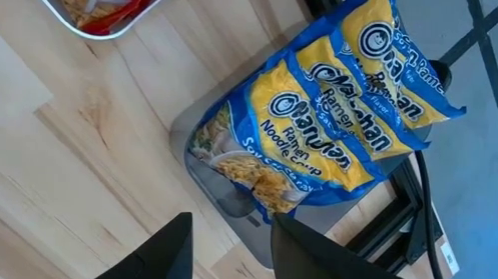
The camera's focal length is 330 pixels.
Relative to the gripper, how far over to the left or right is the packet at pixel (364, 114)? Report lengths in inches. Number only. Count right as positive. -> 4.3
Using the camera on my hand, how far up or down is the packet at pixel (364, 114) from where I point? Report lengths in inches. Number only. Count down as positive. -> -0.4
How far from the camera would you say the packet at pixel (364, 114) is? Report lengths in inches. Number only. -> 9.5
